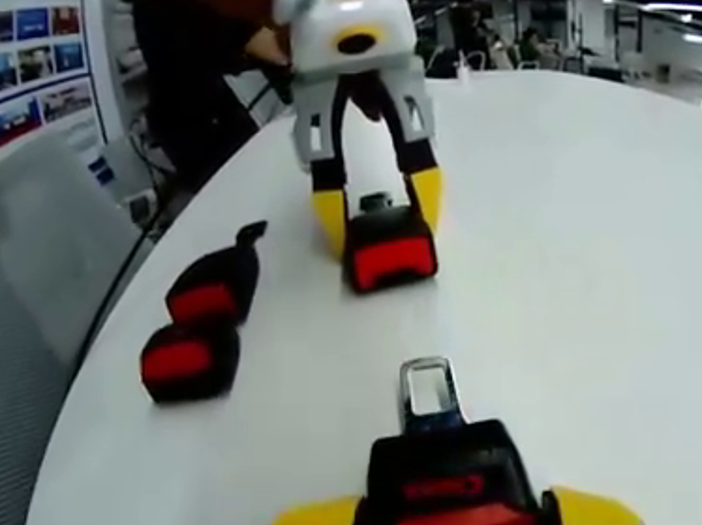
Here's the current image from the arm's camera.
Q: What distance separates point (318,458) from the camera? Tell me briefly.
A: By my estimate, point (318,458) is 14.1cm from the camera.
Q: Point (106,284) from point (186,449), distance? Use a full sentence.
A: The segment joining point (106,284) and point (186,449) has a length of 24.5cm.
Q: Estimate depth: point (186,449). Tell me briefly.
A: The camera sees point (186,449) at a depth of 16.0cm.
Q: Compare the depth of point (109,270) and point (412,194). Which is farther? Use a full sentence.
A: Of point (109,270) and point (412,194), the one sitting further away is point (109,270).
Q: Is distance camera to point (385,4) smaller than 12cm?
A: No.
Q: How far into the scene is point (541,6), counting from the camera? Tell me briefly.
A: From the viewpoint of this photo, point (541,6) is 447.6cm away.
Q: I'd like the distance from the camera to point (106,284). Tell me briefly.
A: In this image, the depth of point (106,284) is roughly 33.2cm.
